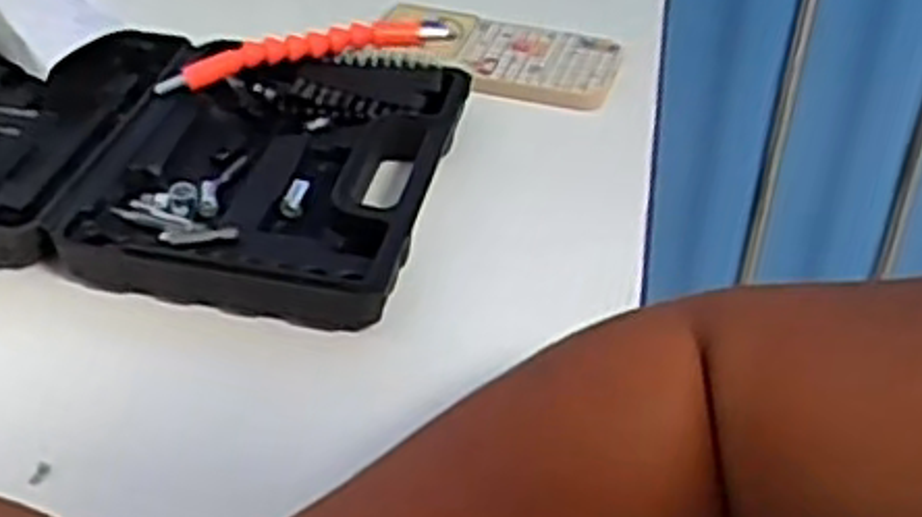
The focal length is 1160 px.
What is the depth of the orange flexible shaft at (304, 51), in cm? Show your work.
Edges: (153, 88), (449, 26)
Physical size: about 17.3 cm
Size in the image = sqrt((449 - 153)^2 + (88 - 26)^2) = 302 px
Depth = focal length * physical size / size in the image = 1160 * 17.3 / 302 = 66.5 cm
